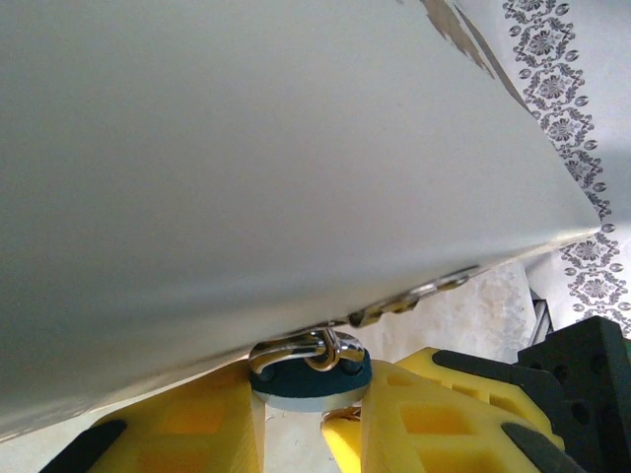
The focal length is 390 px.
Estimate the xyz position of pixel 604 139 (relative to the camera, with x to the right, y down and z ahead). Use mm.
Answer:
(390, -132, 506)

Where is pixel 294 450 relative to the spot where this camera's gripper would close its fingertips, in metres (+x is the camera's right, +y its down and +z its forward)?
(-0.008, 0.073, 0.102)

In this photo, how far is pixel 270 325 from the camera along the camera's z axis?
6.4 centimetres

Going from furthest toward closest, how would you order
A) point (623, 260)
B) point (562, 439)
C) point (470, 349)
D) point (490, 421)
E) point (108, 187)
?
1. point (623, 260)
2. point (470, 349)
3. point (562, 439)
4. point (490, 421)
5. point (108, 187)

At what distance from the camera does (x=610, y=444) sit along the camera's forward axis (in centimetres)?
11.4

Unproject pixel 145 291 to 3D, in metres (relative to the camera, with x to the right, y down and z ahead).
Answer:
(-0.018, 0.006, 0.044)

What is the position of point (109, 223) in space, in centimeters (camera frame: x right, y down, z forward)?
(-2.2, -0.2, 4.2)

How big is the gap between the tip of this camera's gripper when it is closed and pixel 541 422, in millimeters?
70

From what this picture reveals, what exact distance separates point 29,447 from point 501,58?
0.648 meters

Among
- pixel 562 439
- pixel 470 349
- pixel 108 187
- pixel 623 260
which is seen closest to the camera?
pixel 108 187

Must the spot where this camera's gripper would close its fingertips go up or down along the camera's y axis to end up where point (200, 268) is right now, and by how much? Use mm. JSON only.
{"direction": "up", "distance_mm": 31}

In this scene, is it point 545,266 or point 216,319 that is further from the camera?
point 545,266

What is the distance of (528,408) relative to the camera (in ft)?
0.366

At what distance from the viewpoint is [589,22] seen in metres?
0.481

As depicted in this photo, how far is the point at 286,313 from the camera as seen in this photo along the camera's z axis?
61 millimetres

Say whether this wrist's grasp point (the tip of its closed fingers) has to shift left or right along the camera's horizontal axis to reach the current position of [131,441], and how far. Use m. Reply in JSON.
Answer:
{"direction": "left", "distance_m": 0.028}

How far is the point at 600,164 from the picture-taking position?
516 mm

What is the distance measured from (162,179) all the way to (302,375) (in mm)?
50

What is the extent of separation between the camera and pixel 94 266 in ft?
0.133

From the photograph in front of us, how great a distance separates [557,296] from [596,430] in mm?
572

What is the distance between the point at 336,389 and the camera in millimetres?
76

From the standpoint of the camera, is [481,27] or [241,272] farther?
[481,27]

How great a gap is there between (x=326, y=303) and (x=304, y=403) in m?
0.024

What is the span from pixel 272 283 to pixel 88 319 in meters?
0.022

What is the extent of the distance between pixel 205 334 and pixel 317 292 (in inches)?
0.67

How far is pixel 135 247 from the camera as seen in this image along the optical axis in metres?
0.043

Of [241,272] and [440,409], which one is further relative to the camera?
[440,409]
